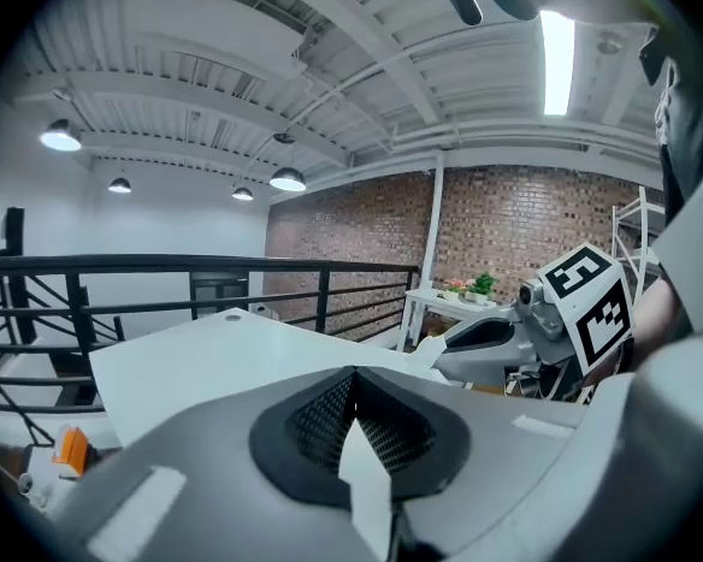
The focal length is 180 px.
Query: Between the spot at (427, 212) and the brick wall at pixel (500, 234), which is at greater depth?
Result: That's the spot at (427, 212).
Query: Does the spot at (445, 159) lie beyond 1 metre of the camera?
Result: Yes.
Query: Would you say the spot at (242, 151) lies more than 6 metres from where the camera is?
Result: No.
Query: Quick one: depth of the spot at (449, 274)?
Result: Estimated at 2.13 metres.
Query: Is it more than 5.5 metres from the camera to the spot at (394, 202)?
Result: No.
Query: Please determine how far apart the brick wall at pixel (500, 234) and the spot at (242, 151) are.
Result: Roughly 4.75 metres in a straight line.
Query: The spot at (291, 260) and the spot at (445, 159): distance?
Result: It comes to 2.41 metres.
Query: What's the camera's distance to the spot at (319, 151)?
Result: 2.64 metres.
